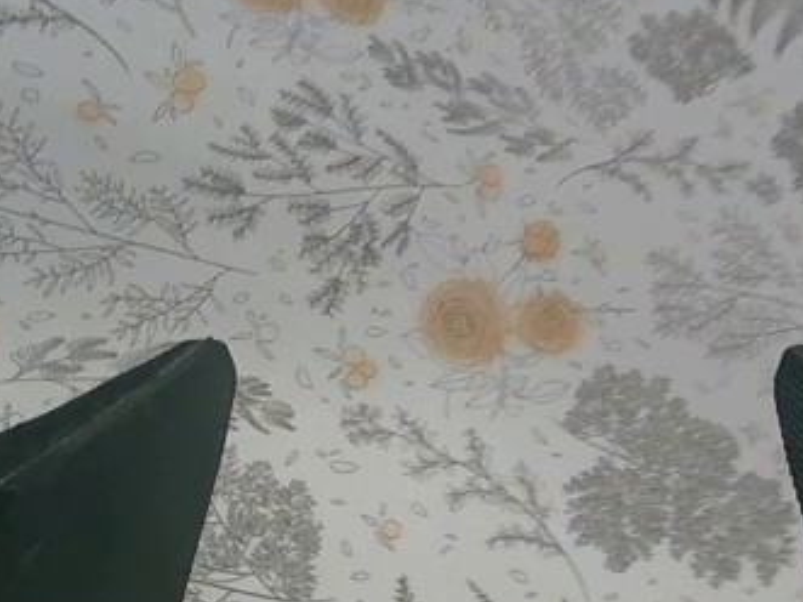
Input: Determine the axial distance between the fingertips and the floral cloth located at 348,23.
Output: 280 millimetres.
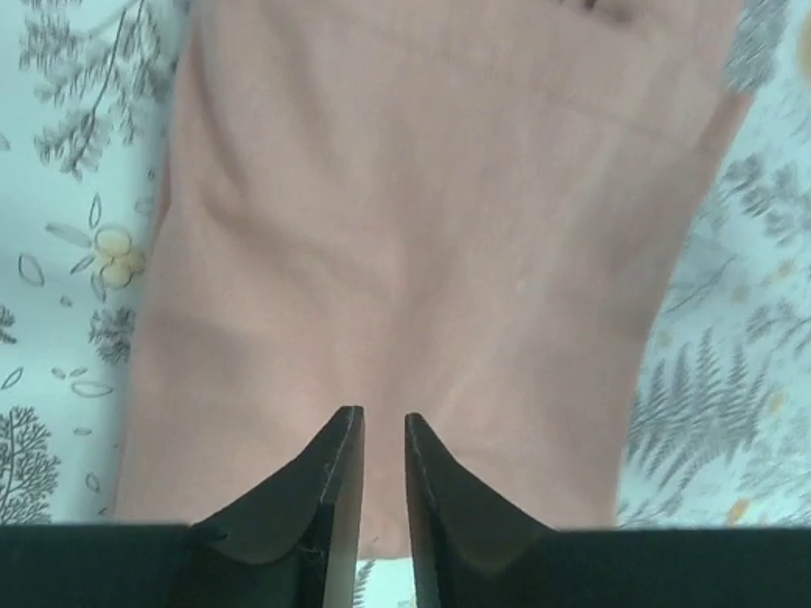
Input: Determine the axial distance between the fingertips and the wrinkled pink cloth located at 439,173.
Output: 104 millimetres.
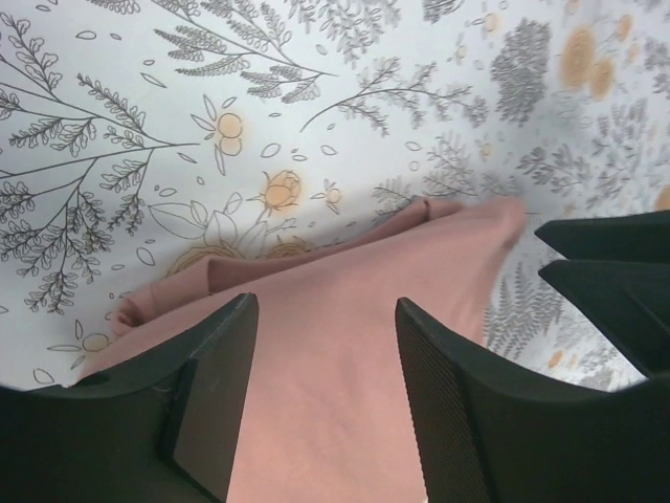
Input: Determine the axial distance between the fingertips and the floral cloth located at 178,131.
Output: 59 millimetres.
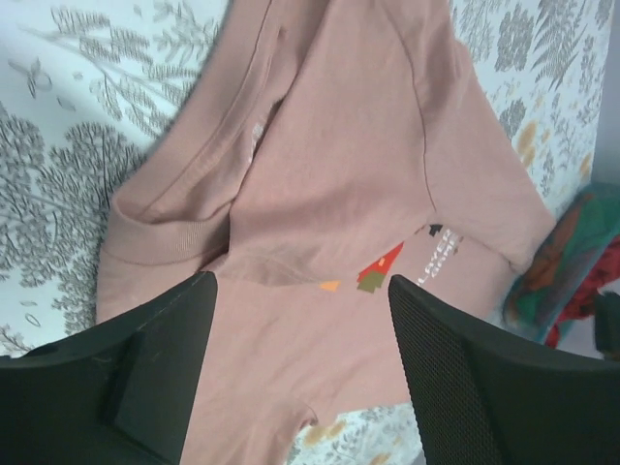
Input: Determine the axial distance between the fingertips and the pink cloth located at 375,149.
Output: 139 millimetres.
